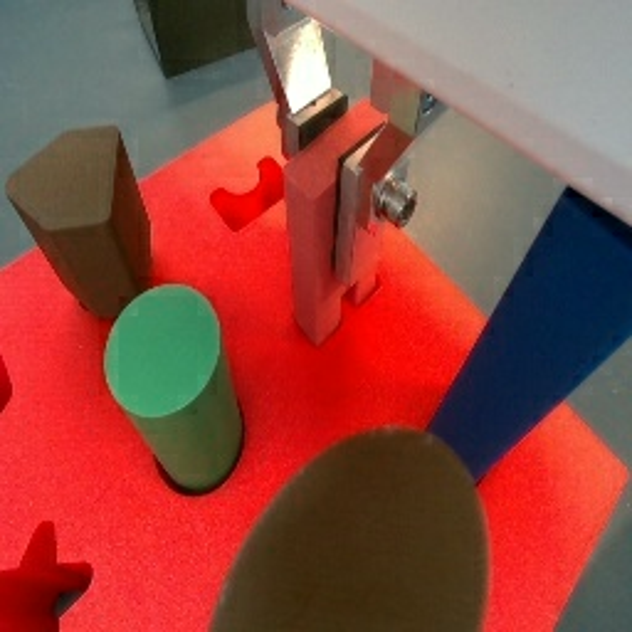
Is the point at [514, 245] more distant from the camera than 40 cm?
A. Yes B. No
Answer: B
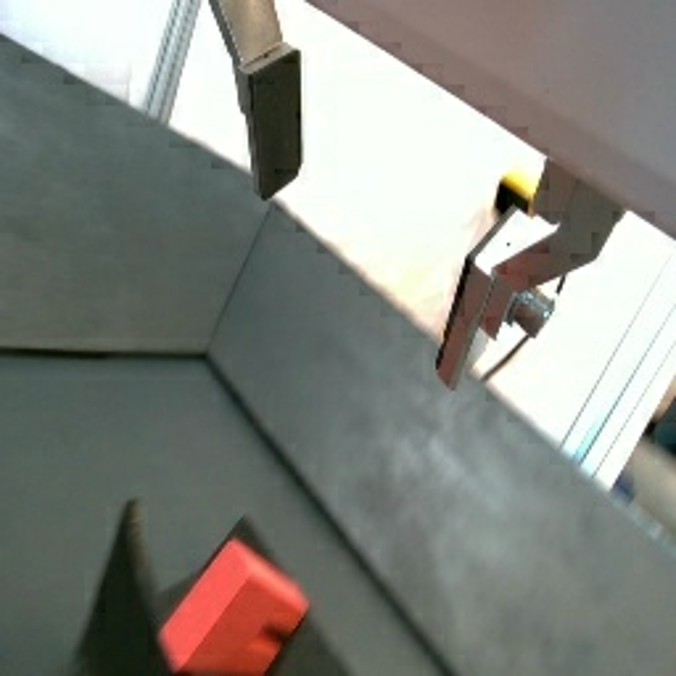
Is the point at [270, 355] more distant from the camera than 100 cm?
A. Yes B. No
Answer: B
